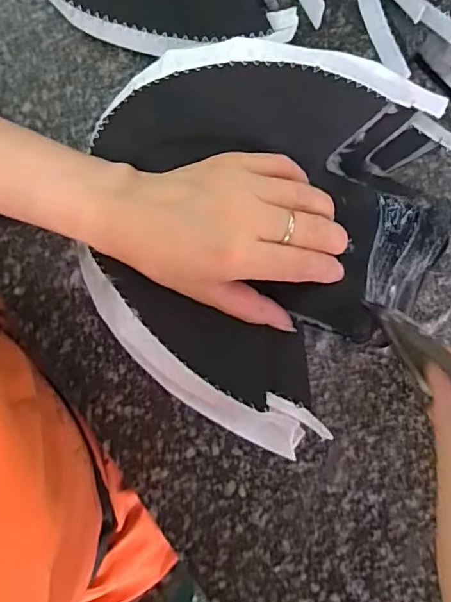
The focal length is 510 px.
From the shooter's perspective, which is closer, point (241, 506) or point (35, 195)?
point (35, 195)

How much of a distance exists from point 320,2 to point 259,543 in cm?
38.3

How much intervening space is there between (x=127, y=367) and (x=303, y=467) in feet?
0.45

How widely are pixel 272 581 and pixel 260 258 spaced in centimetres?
21.8

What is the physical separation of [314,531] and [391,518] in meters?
0.05

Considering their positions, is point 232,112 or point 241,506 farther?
point 241,506

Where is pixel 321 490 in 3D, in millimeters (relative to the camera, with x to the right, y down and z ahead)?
(66, 120, 363)

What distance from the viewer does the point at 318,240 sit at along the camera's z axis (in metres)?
0.28

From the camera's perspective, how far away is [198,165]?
0.30 metres

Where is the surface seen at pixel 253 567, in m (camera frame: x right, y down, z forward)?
(0.021, 0.164, 0.368)

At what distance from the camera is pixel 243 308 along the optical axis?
12.22 inches

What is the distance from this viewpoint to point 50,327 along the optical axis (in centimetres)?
38.4

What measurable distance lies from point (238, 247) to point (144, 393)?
5.99 inches

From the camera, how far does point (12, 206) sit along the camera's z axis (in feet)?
1.02

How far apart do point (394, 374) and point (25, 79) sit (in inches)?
13.76

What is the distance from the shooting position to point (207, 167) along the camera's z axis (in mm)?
293

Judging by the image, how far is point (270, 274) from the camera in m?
0.28

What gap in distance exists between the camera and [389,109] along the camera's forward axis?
0.31 m

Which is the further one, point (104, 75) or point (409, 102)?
point (104, 75)

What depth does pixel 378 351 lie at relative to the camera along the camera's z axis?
356 millimetres

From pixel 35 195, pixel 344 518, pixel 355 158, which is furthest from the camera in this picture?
pixel 344 518

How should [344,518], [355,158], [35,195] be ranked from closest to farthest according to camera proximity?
[35,195] → [355,158] → [344,518]

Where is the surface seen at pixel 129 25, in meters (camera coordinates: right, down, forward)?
(-0.071, -0.204, 0.354)
